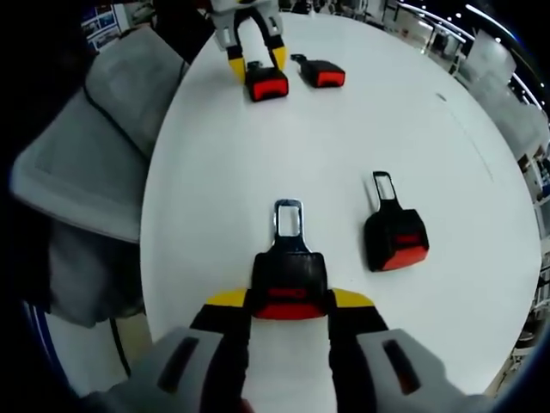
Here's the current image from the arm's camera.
pixel (327,258) camera distance:
14 centimetres.
camera depth of pixel (210,212):
15 centimetres.
Euclidean pixel (288,166)–pixel (194,97):
21 centimetres.
distance from camera to pixel (288,166):
17 centimetres.
far object pixel (277,268) vs pixel (403,130):
Pixel (403,130).
depth reading for pixel (412,287):
12 centimetres.
